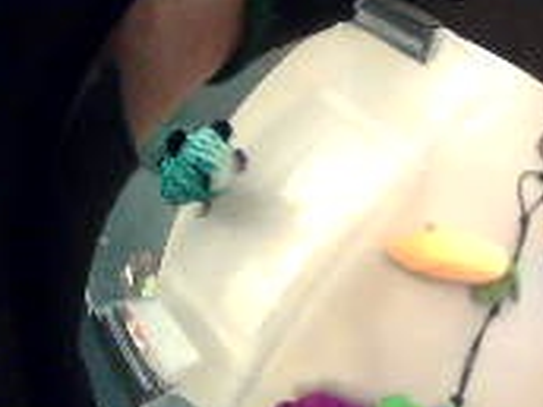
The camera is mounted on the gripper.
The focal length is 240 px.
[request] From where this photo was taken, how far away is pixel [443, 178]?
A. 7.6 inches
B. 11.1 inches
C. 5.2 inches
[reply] B
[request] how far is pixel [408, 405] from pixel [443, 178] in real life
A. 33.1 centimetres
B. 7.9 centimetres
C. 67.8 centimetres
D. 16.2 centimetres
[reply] A
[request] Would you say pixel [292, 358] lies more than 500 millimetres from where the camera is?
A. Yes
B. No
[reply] B
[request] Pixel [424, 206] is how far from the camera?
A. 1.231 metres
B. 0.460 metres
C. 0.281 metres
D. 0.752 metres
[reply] C
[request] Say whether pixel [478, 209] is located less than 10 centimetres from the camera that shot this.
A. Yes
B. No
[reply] B
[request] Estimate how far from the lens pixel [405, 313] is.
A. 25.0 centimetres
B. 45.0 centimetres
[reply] A
